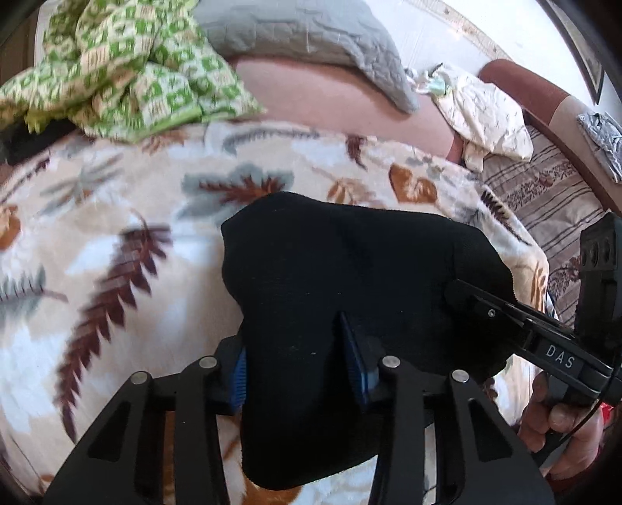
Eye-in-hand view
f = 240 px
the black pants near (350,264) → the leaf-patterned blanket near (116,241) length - 21.7 cm
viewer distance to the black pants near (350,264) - 14.5 cm
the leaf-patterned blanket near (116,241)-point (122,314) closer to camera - point (122,314)
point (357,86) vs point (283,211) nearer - point (283,211)
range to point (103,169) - 24.5 cm
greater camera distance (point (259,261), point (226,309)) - point (226,309)
